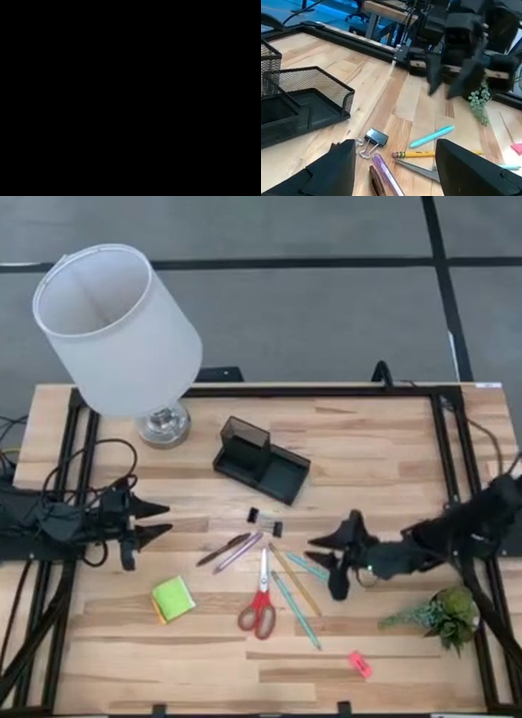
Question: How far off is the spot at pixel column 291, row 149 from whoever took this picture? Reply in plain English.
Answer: The spot at pixel column 291, row 149 has a depth from the camera of 29.9 centimetres.

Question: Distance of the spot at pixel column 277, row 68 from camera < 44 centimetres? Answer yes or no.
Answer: Yes

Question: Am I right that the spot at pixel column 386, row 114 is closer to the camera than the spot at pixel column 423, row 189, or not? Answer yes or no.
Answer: No

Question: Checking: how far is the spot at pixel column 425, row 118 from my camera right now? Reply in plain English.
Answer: The spot at pixel column 425, row 118 sits 48.8 centimetres from the camera.

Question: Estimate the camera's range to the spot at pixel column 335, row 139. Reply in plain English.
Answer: The distance between the lens and the spot at pixel column 335, row 139 is 34.5 centimetres.

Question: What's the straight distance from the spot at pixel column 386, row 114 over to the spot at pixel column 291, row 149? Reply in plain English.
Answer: The distance from the spot at pixel column 386, row 114 to the spot at pixel column 291, row 149 is 19.9 centimetres.

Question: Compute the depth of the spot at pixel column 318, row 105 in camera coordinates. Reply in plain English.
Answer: The spot at pixel column 318, row 105 appears at a camera distance of 39.5 centimetres.

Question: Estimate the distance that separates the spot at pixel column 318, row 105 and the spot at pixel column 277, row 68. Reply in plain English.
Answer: The direct distance between the spot at pixel column 318, row 105 and the spot at pixel column 277, row 68 works out to 10.2 centimetres.

